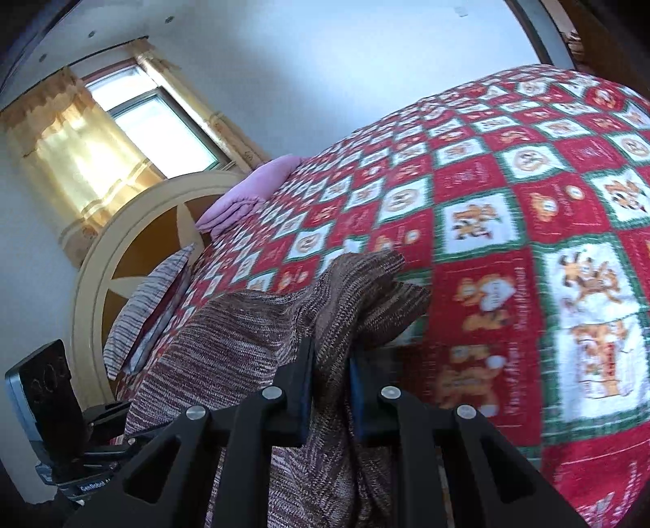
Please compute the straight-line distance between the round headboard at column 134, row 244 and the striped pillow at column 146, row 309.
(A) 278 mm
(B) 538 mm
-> B
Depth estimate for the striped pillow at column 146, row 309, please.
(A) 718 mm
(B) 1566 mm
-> A
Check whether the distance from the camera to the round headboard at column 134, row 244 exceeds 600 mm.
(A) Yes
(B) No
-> A
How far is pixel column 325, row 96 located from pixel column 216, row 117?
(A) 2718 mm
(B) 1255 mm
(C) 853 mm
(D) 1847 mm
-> C
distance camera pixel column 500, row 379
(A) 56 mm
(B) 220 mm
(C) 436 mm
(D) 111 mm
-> D
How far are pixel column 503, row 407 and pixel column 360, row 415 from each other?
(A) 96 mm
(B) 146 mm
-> A
